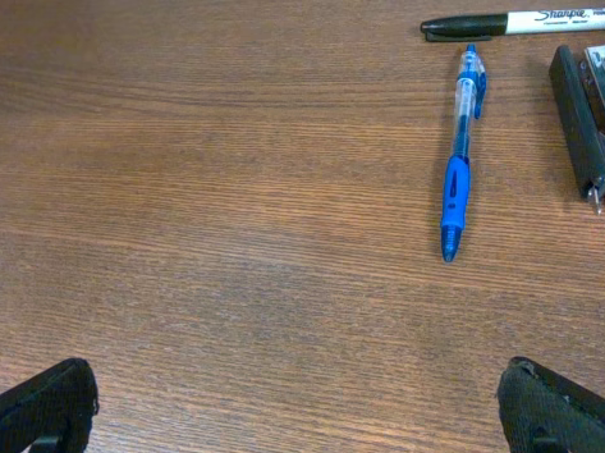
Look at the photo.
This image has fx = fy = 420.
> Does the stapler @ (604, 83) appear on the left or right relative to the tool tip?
right
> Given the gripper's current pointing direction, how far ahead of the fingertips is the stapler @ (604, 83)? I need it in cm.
14.7cm
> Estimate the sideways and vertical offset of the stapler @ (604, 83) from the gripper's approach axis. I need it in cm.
right by 15.1cm, up by 4.8cm
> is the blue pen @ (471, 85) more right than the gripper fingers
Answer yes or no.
yes
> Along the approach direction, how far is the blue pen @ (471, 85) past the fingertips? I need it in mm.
175mm
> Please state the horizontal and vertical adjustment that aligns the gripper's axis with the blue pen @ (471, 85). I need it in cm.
right by 9.5cm, up by 4.4cm
